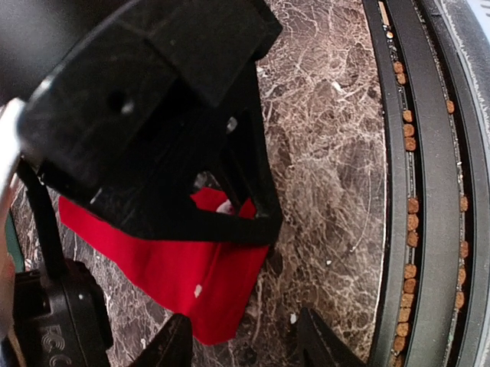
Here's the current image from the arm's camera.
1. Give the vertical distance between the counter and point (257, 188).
4.0 centimeters
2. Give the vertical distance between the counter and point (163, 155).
9.2 centimeters
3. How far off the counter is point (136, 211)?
9.4 centimeters
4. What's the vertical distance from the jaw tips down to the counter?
4.0 centimeters
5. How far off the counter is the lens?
13.4 centimeters
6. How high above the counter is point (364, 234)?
0.0 centimeters
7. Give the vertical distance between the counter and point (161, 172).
9.1 centimeters
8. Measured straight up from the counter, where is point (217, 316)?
2.2 centimeters
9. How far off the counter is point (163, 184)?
8.9 centimeters
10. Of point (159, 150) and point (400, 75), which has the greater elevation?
Point (159, 150)
